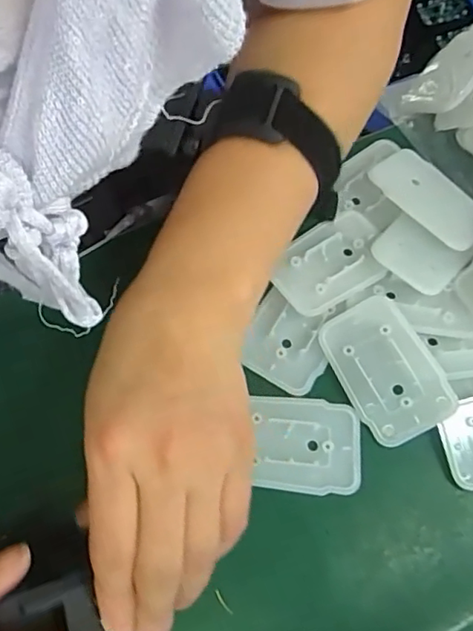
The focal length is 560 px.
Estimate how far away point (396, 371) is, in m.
0.278
